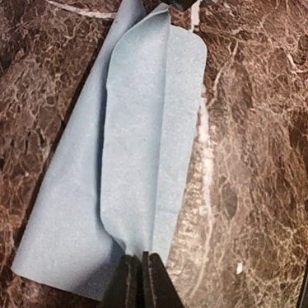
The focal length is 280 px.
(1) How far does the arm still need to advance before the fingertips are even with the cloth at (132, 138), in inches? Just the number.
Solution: 1.6
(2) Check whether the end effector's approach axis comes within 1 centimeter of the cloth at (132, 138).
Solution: Nope
